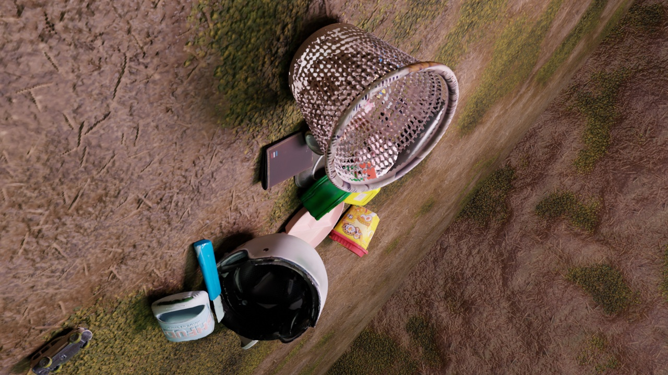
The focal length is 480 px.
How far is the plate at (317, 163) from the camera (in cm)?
101.8
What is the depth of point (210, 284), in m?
0.92
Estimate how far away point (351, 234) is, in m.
1.31
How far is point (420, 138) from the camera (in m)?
1.25
